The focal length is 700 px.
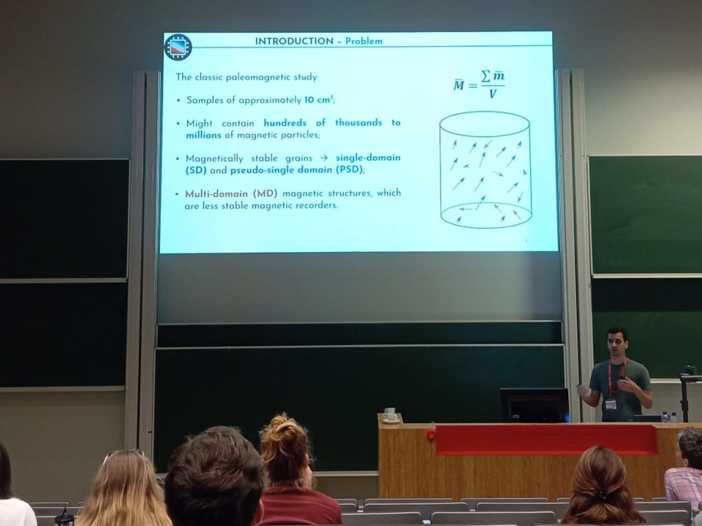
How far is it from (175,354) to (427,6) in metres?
3.64

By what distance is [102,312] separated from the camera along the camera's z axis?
5.74m

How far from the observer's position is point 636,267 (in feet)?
18.9

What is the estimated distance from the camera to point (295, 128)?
5.85 metres

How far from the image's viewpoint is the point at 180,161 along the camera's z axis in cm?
583

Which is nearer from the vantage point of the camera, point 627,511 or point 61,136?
point 627,511

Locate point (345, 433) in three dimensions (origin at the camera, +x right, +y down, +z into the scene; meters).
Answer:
(-0.04, 1.38, 5.69)

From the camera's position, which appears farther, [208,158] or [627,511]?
[208,158]

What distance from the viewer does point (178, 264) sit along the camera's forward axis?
5.93m

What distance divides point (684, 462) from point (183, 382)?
3804 mm

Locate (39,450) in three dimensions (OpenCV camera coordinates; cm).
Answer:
(-253, 153, 575)

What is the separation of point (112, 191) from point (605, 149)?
415 cm

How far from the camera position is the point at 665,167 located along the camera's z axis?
582cm

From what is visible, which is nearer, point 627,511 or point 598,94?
point 627,511

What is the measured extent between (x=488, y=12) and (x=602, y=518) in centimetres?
486

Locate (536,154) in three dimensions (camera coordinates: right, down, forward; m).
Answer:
(1.55, -0.91, 5.88)

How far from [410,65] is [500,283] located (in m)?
1.99

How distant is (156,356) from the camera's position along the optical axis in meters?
5.71

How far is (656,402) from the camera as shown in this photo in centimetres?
576

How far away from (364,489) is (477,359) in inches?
55.6

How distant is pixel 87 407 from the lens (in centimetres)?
579
